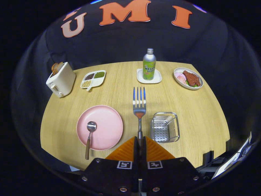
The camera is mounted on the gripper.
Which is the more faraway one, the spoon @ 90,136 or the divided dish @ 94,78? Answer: divided dish
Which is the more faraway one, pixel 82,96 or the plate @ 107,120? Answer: pixel 82,96
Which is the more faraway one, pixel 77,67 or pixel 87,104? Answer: pixel 77,67
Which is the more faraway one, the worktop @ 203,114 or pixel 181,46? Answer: pixel 181,46
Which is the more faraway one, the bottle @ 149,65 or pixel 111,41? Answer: pixel 111,41
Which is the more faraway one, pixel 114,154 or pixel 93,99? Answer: pixel 93,99
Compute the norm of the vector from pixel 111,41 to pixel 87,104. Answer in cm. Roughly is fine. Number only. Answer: 57
